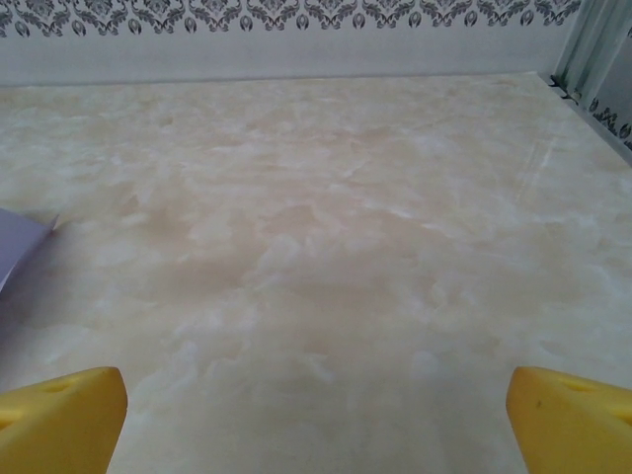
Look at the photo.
Operator: Tell me: the spot at (85, 451) or the spot at (96, 339), which is nearer the camera?
Robot: The spot at (85, 451)
Operator: How far is the spot at (186, 133) from me, looking through this camera? Roughly is fine.
Robot: 0.33 meters
Operator: If I'm looking through this camera, how far away is the spot at (624, 336)? Roughly is fine.
Robot: 0.19 meters
Operator: Please verify whether the lens is less than 0.4 meters from the spot at (162, 293).
Robot: Yes
